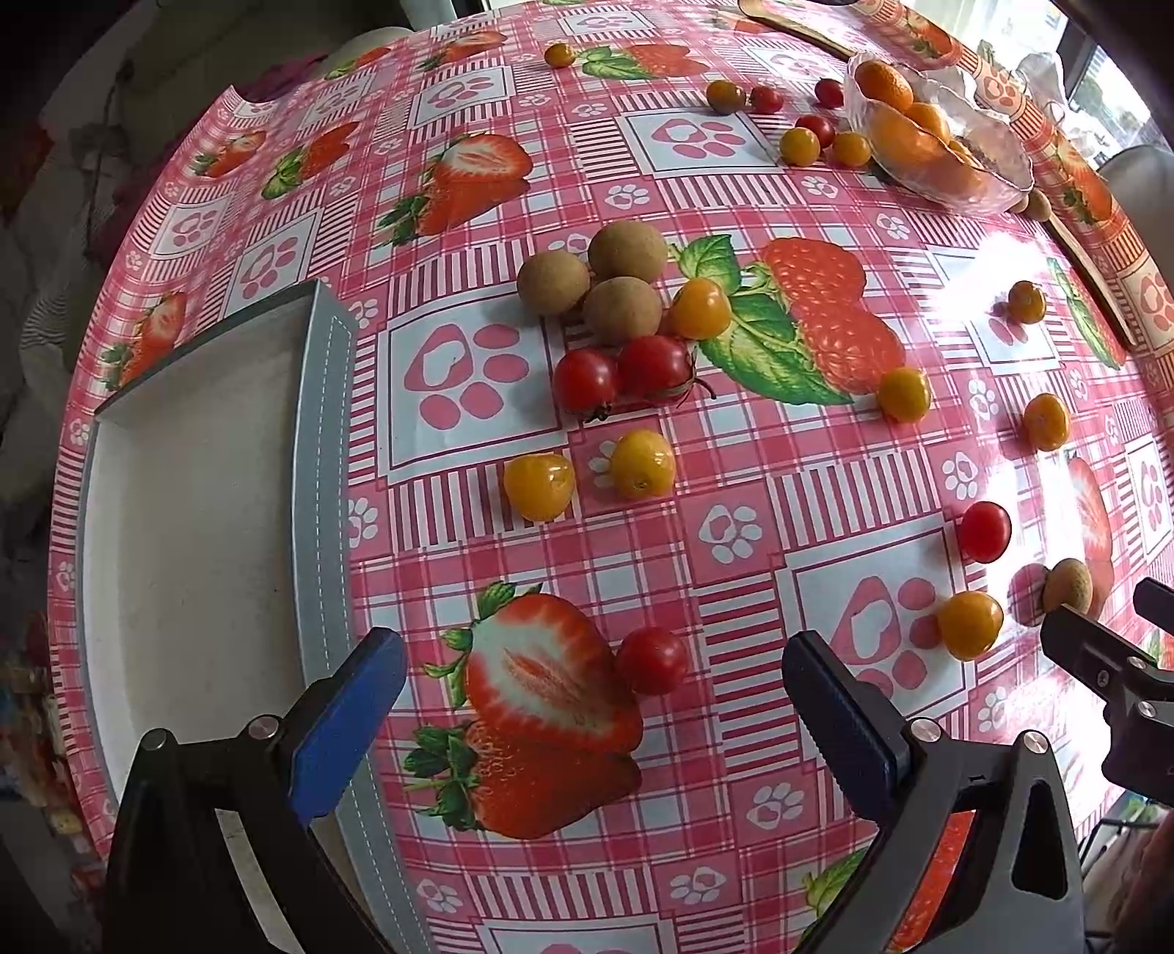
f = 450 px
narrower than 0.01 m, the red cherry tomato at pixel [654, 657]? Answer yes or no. No
